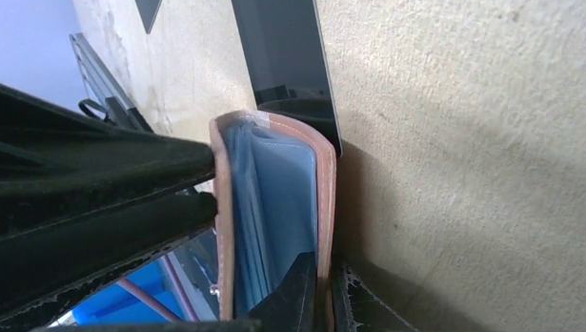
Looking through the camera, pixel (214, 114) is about 219 millimeters away.
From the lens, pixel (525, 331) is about 85 millimeters away.
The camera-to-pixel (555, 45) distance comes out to 65 millimeters.
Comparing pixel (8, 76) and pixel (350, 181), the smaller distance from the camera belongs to pixel (350, 181).
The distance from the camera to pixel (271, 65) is 150 millimeters.
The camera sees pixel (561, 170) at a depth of 69 millimeters.
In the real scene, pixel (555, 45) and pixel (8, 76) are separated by 689 millimeters, point to point.
